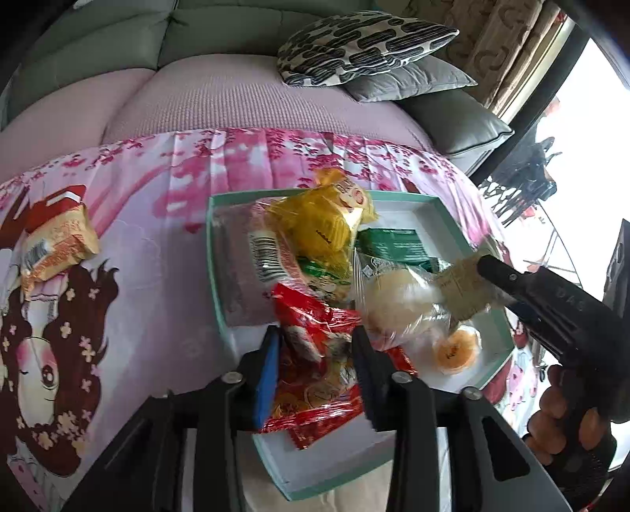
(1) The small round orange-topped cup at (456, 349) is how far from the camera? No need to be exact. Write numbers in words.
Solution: eighteen centimetres
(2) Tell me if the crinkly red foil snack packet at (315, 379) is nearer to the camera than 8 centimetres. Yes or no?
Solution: no
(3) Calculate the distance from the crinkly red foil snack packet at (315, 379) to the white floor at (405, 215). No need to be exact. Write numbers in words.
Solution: twenty-five centimetres
